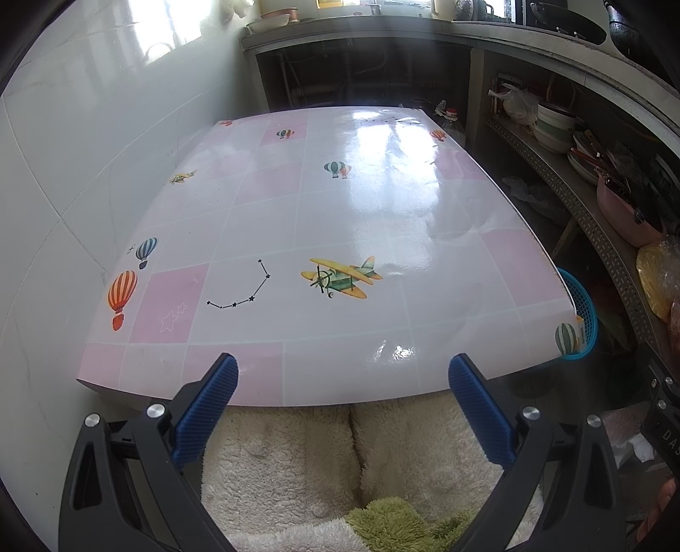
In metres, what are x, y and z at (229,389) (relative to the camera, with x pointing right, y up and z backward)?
(-0.047, -0.044, -0.098)

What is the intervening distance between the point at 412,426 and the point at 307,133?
0.496 metres

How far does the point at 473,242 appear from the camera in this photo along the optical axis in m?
0.234

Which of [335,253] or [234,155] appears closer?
[335,253]

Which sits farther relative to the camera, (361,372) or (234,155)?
(234,155)

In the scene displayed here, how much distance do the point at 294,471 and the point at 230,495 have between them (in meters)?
0.060

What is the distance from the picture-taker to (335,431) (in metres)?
0.192

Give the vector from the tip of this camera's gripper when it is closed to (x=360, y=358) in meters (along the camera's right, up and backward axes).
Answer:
(0.015, -0.017, -0.051)

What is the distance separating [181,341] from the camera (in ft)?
0.671

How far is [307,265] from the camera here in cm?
24.0

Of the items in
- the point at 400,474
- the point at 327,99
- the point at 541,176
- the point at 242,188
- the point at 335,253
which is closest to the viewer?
the point at 400,474

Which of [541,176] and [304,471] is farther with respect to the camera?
[541,176]

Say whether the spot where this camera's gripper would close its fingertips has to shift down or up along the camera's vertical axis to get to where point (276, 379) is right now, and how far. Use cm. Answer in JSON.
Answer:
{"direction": "down", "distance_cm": 3.3}

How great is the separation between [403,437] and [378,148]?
0.389m

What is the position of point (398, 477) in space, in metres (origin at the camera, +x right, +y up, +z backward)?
(0.041, -0.134, -0.145)

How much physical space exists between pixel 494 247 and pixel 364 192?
0.162m

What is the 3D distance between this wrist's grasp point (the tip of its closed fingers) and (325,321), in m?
0.074

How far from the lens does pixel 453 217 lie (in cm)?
25.8

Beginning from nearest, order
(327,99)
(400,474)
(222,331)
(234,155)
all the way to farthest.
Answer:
(400,474), (222,331), (234,155), (327,99)

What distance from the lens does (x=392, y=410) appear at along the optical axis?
164mm

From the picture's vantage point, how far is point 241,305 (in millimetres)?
222

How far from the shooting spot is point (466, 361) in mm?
95

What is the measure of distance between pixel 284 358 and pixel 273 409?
0.137ft

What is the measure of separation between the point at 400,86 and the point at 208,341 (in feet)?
5.065

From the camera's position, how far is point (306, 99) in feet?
4.357

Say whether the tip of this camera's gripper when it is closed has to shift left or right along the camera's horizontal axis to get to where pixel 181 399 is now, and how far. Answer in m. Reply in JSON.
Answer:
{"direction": "left", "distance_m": 0.053}

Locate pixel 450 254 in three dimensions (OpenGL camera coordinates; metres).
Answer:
(0.103, 0.030, -0.228)
